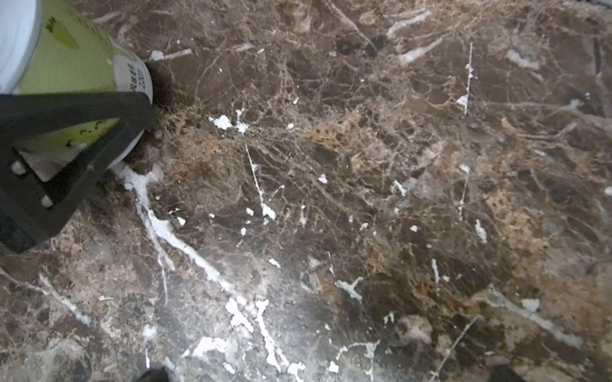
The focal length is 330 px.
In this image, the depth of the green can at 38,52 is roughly 146 millimetres.
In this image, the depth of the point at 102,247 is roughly 203 millimetres.
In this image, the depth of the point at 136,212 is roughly 199 millimetres.
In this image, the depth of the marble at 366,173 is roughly 165 millimetres.
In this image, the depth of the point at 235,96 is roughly 192 millimetres.
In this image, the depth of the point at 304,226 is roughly 170 millimetres.
